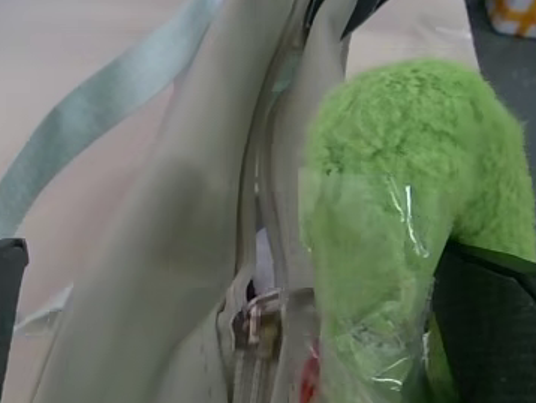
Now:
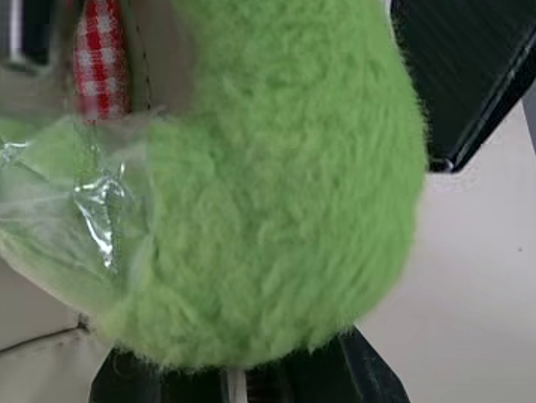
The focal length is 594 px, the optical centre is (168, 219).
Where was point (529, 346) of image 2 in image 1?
out of view
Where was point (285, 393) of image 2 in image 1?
on the gripper
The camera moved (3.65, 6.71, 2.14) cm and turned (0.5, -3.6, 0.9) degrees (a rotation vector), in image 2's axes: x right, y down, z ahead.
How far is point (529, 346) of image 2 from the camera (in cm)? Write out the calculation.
Same point in image 1: out of view, so can't triangulate
Depth ≈ 21.4 cm
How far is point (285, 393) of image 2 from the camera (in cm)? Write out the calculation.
Same point in image 1: it moves with the camera, so can't triangulate
Depth ≈ 6.4 cm
